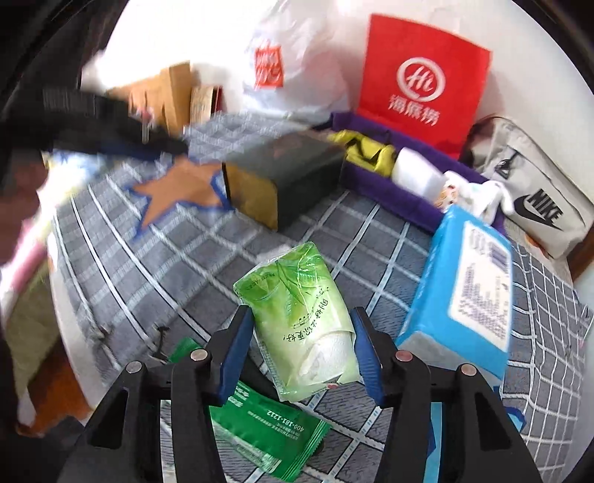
**Identify whichever of the checked cloth seen at (155,260) and the larger pack seen at (467,289) lies farther from the camera.**
checked cloth

**i need the depth for pixel (134,317)
In millimetres, please. Digits only.**
157

**checking depth order, the box seen at (281,182) or pixel (447,295) nearer the camera?**
pixel (447,295)

